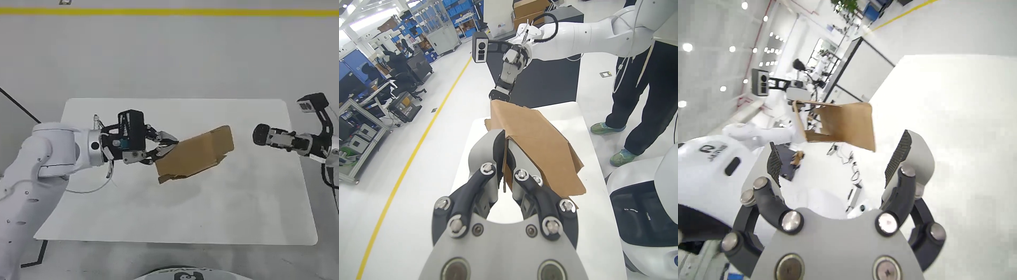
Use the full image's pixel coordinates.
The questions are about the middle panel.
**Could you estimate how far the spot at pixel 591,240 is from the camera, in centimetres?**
roughly 32.6 centimetres

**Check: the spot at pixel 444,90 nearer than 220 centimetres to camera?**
no

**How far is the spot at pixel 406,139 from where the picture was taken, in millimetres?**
roughly 2208 millimetres

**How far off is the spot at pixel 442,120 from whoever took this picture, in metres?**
roughly 2.163 metres

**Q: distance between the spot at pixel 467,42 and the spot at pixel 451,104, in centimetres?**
roughly 420.8 centimetres

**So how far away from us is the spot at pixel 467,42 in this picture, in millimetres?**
roughly 4944 millimetres

